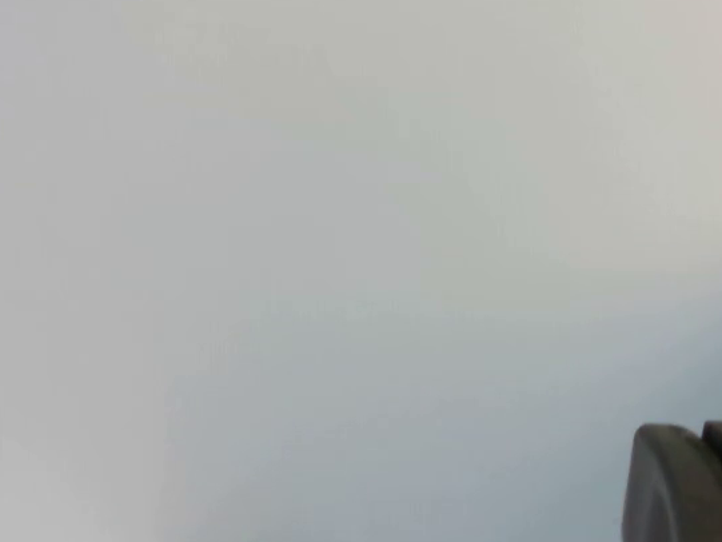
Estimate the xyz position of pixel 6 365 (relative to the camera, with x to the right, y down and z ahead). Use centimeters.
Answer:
(-25.8, 6.9, 59.6)

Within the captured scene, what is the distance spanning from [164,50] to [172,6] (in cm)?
2.9

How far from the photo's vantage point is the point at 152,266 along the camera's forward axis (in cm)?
58.0

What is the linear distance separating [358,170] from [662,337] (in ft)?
0.825

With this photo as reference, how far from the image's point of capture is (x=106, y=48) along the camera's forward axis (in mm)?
549

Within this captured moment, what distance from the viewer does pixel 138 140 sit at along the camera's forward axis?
0.562 metres

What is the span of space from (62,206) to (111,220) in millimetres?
35

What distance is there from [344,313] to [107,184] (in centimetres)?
18.9

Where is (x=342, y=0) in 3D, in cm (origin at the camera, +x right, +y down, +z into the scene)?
(-1.2, -17.9, 53.8)

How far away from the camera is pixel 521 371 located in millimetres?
590

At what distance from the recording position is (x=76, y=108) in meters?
0.558

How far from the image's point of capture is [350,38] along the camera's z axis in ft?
1.785

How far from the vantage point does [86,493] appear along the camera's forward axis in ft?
2.000

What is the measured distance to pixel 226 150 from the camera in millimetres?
563

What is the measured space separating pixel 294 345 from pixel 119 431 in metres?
0.146

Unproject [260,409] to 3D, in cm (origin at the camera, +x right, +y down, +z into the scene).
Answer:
(-7.4, 10.2, 59.7)

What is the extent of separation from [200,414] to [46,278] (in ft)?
0.484

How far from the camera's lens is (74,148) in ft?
1.850
